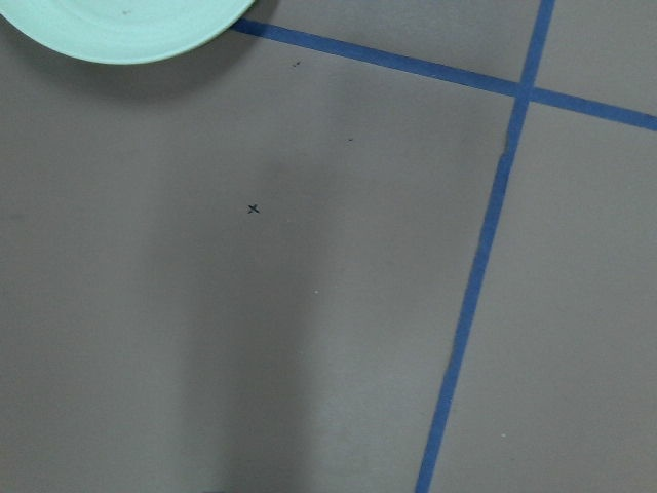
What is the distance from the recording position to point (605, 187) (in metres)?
0.333

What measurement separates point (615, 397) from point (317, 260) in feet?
0.773

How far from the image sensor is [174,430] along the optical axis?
0.352 m

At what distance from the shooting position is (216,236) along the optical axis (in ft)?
1.128

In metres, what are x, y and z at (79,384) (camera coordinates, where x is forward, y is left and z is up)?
(0.353, 0.186, -0.104)

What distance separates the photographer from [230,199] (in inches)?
13.47

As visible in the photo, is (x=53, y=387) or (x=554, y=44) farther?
(x=53, y=387)

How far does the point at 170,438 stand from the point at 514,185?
0.310 metres

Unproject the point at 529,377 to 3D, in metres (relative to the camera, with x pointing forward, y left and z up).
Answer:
(0.341, -0.143, -0.095)

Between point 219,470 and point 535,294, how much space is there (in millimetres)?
265

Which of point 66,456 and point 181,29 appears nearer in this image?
point 181,29

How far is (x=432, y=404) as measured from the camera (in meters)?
0.344

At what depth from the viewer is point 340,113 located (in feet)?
1.105

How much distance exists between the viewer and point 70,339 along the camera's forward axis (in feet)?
1.152

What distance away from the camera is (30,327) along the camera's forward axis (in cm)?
35.2

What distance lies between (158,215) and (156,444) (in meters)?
0.170

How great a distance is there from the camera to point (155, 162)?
1.124 ft

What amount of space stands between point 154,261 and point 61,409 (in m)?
0.133

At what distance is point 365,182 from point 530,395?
194mm

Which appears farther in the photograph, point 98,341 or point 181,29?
point 98,341

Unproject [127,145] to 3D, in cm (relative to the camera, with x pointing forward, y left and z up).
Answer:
(34.2, 14.6, 7.2)
